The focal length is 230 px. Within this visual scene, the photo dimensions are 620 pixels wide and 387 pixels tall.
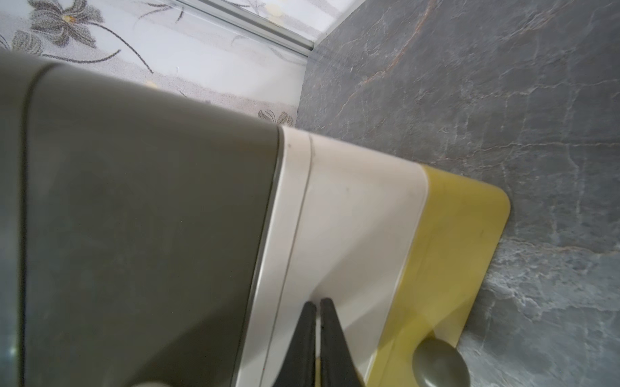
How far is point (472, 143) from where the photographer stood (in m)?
0.162

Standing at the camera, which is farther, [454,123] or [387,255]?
[454,123]

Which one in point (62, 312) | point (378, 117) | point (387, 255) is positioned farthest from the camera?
point (378, 117)

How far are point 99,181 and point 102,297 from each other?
32 mm

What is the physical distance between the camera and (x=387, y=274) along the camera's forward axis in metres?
0.105

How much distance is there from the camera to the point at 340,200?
8.5 centimetres

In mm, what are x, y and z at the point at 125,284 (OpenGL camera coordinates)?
(-55, -25, -69)

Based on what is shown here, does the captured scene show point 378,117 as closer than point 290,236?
No

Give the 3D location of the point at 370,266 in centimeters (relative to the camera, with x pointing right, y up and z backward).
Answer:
(2.6, -2.9, -9.9)

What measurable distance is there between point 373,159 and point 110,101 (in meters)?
0.086

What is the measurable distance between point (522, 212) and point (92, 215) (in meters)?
0.195

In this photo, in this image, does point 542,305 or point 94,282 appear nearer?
point 94,282

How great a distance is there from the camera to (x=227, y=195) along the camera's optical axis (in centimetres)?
7.2

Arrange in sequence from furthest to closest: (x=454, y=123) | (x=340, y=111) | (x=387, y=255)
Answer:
(x=340, y=111) → (x=454, y=123) → (x=387, y=255)

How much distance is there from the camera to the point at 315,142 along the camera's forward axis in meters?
0.081

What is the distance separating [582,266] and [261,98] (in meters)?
0.574

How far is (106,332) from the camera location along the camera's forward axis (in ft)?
0.231

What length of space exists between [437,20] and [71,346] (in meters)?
0.296

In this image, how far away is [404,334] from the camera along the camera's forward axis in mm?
123

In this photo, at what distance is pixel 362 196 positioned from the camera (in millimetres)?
88

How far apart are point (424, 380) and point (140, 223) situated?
151 millimetres

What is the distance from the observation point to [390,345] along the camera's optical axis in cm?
12.0

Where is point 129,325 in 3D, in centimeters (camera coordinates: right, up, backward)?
(-5.5, -3.8, -7.2)
